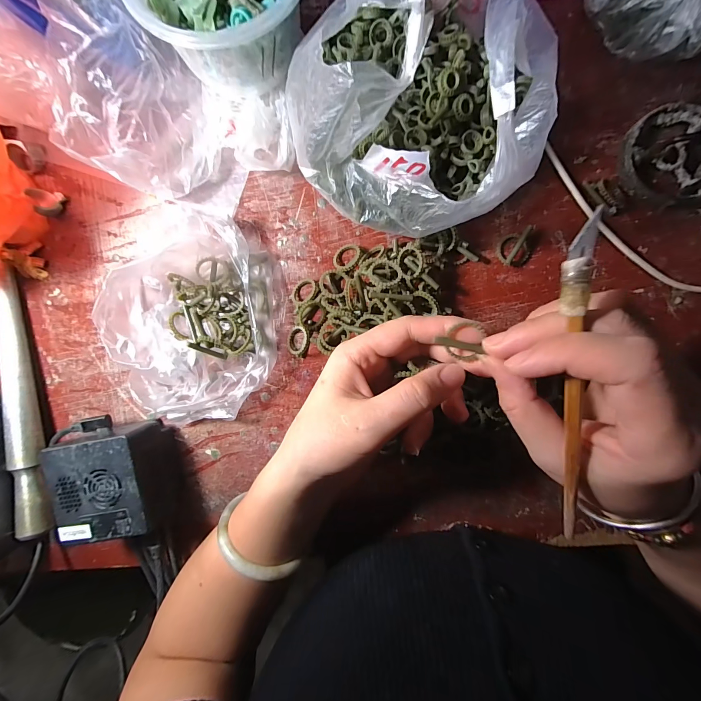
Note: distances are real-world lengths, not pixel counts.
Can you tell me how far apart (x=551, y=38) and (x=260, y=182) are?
7.97 inches

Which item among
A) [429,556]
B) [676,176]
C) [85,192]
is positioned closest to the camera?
[429,556]

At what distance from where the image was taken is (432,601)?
0.18 meters

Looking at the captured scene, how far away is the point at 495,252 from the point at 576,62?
0.15 m

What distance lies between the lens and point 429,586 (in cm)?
19.0

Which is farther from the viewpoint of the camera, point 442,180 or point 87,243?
point 87,243

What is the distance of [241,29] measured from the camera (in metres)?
0.19

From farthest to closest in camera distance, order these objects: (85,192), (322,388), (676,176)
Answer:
(85,192) → (676,176) → (322,388)

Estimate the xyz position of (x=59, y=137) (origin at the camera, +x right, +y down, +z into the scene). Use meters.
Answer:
(-0.189, -0.138, 0.210)

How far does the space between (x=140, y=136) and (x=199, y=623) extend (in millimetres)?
344

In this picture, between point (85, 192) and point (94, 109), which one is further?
point (85, 192)

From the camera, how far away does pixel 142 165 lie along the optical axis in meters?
0.23

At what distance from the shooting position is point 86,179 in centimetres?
27.4

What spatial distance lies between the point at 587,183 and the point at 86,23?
1.133ft

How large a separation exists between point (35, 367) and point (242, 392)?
194mm

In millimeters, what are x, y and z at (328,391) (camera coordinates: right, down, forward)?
(-13, 24, 185)

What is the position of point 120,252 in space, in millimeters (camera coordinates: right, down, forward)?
(-197, -84, 277)

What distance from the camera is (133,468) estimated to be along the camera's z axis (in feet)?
0.77

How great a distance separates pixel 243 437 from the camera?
278 millimetres

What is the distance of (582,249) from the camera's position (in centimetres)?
13.0

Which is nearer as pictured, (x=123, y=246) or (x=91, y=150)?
(x=91, y=150)

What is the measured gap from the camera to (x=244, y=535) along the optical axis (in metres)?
0.21

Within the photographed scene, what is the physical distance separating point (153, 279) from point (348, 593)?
0.869 feet
